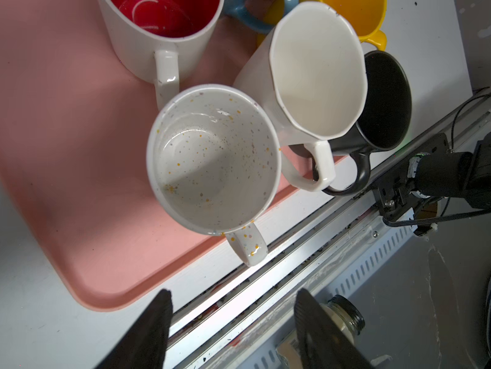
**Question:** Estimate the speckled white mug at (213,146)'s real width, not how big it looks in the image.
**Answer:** ~87 mm

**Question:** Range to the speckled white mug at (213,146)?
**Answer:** ~224 mm

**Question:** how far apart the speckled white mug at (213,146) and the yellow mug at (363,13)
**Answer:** ~180 mm

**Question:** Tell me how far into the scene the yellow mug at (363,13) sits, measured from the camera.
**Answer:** ~188 mm

